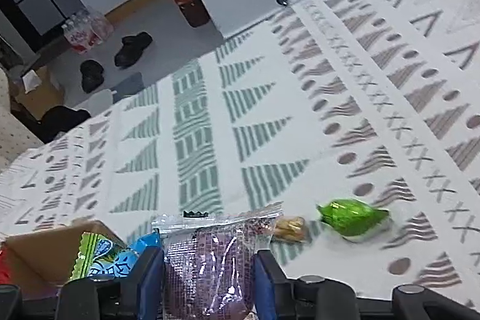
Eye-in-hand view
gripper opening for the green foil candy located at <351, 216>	0.031 metres
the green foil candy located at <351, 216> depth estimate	0.336 metres
